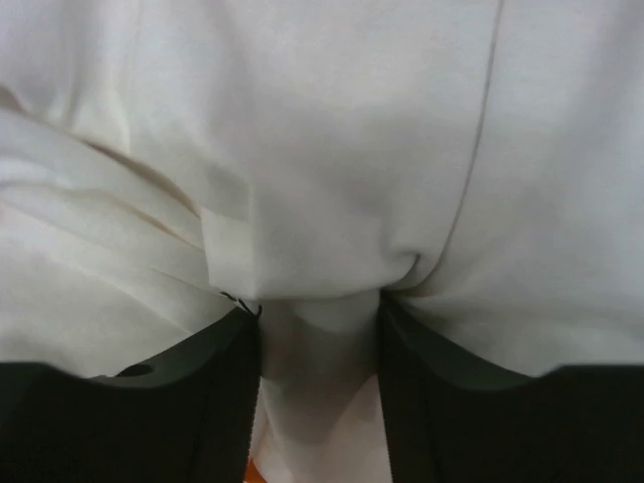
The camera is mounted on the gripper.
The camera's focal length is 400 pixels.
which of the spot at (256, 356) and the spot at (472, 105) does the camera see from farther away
the spot at (256, 356)
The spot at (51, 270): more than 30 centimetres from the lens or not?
no
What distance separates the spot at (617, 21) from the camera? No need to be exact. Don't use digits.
nine centimetres
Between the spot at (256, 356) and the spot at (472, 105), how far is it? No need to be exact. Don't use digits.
ten centimetres
